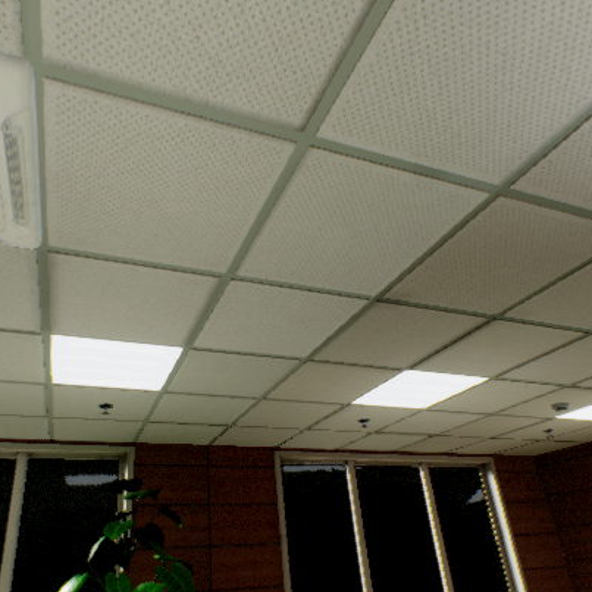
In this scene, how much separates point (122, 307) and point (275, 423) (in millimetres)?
3109

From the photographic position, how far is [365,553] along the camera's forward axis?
647 centimetres

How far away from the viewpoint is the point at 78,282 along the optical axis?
2600mm

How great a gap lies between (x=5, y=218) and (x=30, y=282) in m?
0.62

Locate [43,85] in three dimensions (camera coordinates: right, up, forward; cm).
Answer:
(-88, 72, 163)

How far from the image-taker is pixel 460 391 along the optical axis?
5.02 metres

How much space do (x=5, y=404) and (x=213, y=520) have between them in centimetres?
298

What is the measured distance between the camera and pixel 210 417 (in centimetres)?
507

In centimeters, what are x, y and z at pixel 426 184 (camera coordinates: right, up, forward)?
(57, 48, 230)

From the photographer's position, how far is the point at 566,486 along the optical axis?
317 inches

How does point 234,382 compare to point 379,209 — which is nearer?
point 379,209

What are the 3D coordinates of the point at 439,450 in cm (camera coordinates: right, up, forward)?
(226, -250, 760)

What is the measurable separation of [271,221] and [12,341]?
2126 millimetres

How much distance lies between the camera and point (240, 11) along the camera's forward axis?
5.03ft

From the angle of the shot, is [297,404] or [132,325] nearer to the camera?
[132,325]

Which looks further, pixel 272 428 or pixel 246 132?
pixel 272 428

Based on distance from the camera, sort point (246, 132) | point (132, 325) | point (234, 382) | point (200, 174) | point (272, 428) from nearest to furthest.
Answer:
1. point (246, 132)
2. point (200, 174)
3. point (132, 325)
4. point (234, 382)
5. point (272, 428)

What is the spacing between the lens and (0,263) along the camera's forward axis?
2369 mm

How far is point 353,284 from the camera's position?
2962 mm

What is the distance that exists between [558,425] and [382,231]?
559 centimetres

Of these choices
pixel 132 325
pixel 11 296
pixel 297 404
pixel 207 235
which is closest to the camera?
pixel 207 235

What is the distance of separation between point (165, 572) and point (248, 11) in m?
4.33

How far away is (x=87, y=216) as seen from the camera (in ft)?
7.11
